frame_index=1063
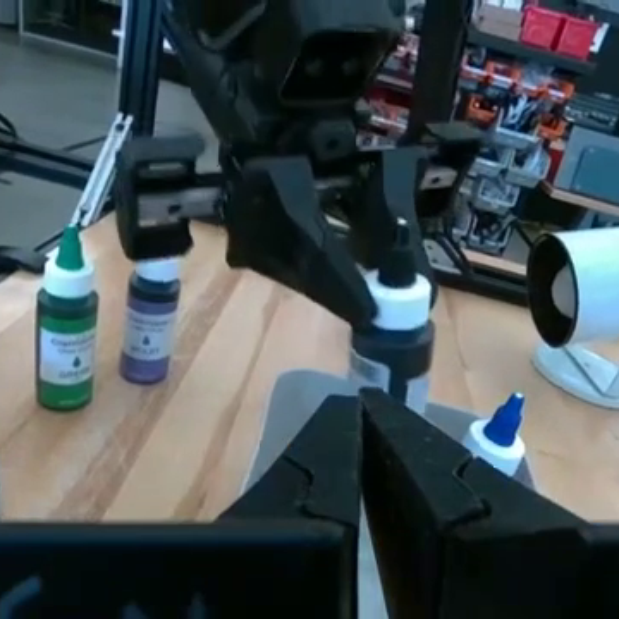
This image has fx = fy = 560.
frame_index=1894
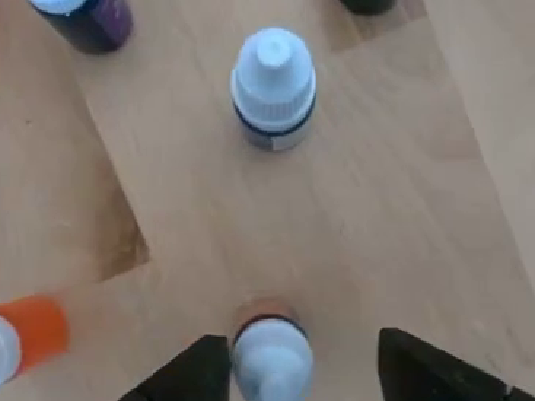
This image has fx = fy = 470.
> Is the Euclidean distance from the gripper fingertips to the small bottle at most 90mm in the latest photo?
Yes
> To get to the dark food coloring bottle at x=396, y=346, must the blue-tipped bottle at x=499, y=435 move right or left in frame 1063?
Left
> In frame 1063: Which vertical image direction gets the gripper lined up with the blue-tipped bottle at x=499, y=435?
Down
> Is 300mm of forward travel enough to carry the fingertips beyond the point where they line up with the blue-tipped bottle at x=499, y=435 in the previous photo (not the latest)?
Yes
